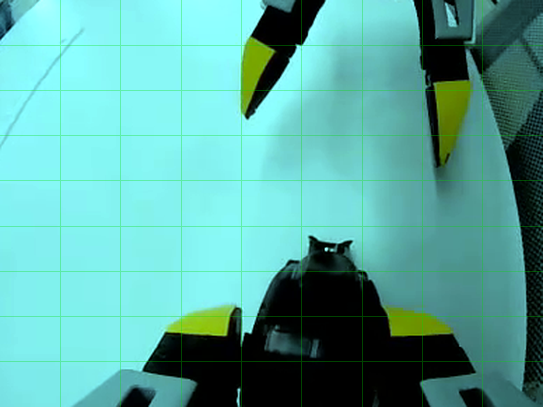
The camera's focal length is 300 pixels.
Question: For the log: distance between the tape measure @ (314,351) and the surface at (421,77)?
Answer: 0.255 m.

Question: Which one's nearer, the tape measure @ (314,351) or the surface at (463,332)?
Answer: The tape measure @ (314,351).

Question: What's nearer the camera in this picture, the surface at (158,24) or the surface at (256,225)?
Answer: The surface at (256,225).

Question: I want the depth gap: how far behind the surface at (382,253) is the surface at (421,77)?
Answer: 0.057 m.

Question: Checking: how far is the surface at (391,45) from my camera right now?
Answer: 0.255 m.

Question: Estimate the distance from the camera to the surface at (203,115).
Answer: 0.239 m.

